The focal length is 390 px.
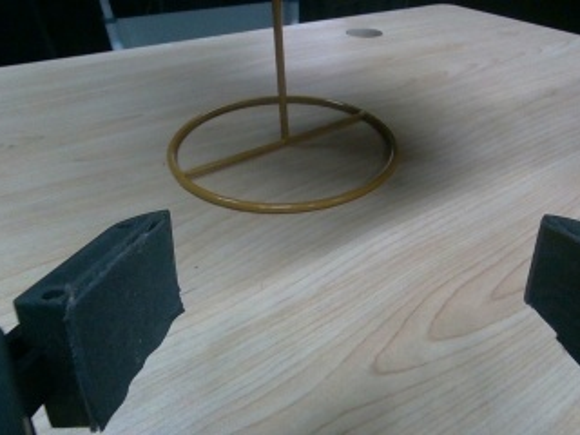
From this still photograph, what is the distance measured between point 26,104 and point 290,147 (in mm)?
248

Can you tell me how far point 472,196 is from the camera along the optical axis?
0.756 ft

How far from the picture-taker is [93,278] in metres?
0.068

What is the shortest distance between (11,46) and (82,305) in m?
1.766

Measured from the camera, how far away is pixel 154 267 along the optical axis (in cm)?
8.5

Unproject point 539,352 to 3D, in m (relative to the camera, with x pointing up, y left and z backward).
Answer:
(-0.053, -0.099, -0.148)

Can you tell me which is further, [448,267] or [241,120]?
[241,120]

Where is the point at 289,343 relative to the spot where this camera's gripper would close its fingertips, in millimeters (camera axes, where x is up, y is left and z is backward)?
(-43, 17, -45)

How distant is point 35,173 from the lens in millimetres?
266

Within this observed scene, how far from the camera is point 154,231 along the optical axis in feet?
0.280

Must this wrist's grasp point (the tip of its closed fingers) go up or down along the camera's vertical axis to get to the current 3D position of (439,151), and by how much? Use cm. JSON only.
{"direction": "up", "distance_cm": 5.5}

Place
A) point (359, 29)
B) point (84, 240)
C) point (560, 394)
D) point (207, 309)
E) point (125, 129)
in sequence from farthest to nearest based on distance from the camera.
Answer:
point (359, 29), point (125, 129), point (84, 240), point (207, 309), point (560, 394)

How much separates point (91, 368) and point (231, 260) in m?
0.130

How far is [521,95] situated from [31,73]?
0.485 metres

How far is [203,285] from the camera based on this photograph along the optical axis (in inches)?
7.25

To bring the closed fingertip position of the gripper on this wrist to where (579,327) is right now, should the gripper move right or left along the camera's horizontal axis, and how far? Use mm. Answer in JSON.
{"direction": "right", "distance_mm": 42}

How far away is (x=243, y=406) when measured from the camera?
138 millimetres

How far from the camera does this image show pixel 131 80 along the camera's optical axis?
39.9 centimetres

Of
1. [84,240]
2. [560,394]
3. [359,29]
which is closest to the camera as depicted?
[560,394]

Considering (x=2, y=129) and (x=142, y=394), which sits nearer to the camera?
(x=142, y=394)

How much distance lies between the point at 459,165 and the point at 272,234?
0.139 metres

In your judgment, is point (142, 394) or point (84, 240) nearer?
point (142, 394)

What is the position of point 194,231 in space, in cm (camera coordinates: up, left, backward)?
(-0.7, 5.0, -21.5)

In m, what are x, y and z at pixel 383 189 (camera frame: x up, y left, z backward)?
(0.017, -0.058, -0.239)

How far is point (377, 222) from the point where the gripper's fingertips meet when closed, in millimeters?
108

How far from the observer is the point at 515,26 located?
552 mm

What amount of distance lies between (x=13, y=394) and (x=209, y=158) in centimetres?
22.9
